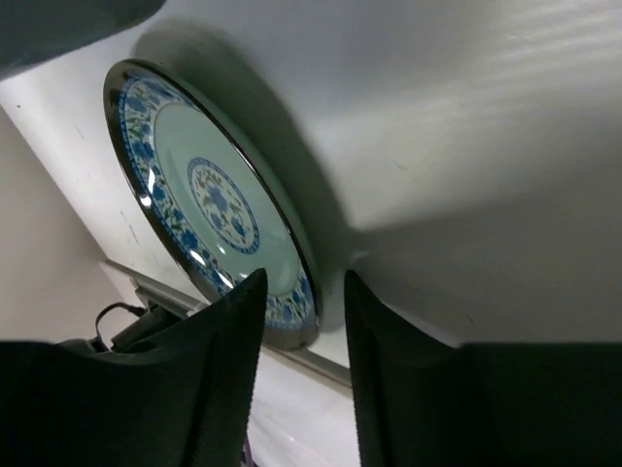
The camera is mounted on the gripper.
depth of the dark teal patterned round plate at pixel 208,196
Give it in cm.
19 centimeters
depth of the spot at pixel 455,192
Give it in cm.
10 centimeters
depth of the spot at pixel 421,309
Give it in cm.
13 centimeters
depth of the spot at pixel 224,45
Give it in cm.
13 centimeters
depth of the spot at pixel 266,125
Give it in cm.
13 centimeters
